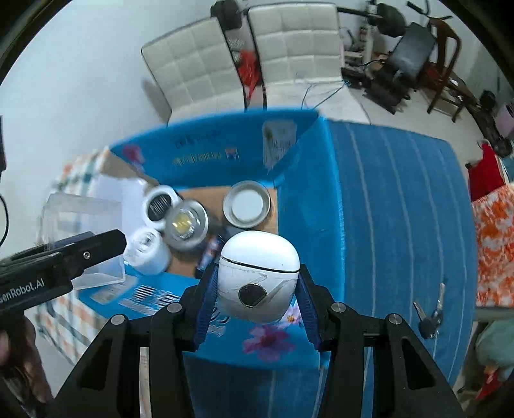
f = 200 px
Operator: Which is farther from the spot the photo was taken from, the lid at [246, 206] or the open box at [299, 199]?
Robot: lid
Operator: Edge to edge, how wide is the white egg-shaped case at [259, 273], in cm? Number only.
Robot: 4.3
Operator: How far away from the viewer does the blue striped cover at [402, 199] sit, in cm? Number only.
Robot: 24.7
